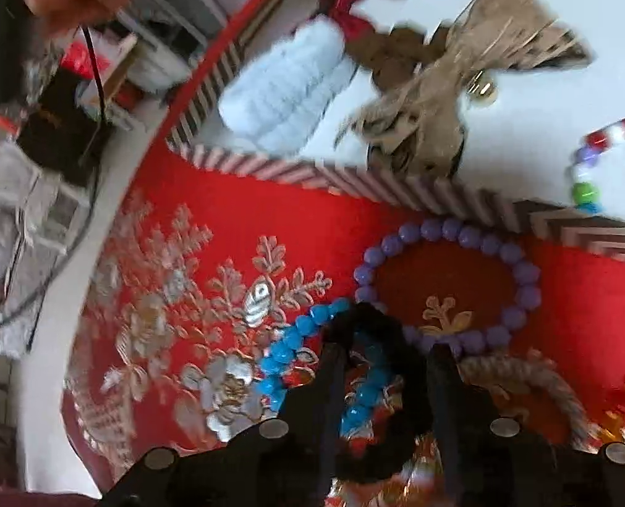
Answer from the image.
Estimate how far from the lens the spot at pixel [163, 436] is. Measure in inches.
8.3 inches from the camera.
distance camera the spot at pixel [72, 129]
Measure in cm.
Depth: 261.0 centimetres.
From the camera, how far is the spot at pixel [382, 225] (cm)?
Looks like 17.0 centimetres.
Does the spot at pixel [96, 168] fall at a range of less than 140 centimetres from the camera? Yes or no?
no
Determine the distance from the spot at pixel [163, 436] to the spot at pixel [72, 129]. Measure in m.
3.286 metres or so.
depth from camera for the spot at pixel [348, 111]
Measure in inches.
Depth: 8.1 inches.
